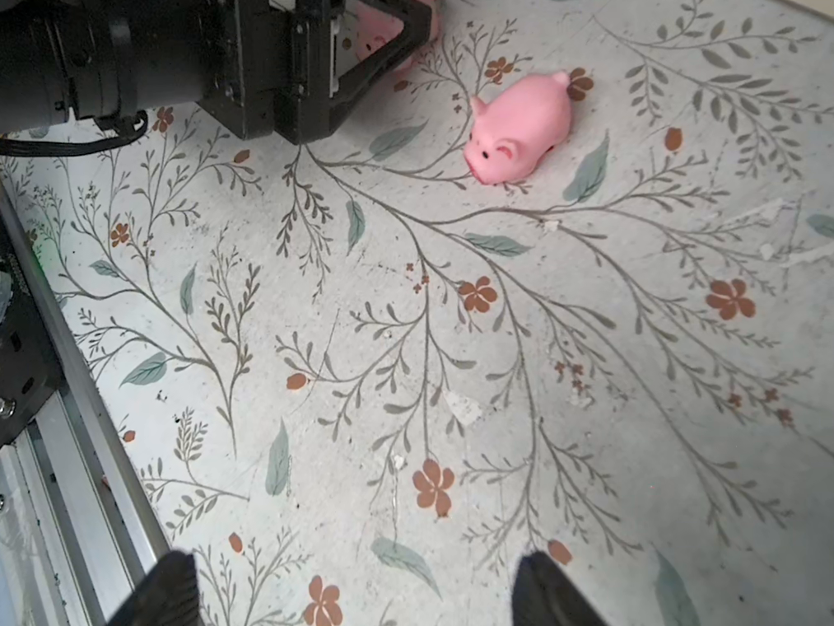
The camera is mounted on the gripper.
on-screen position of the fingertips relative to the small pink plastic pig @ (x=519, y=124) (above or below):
Below
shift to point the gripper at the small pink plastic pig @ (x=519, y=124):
Right: 7 centimetres / up: 3 centimetres
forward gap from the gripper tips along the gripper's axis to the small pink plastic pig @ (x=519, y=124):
16 centimetres
